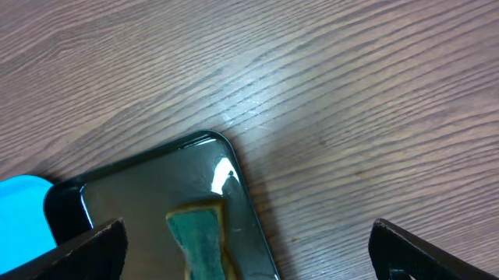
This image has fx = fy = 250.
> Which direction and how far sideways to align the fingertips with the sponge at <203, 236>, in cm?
4.1 centimetres to the left
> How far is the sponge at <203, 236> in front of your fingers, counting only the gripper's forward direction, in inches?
4.1 inches
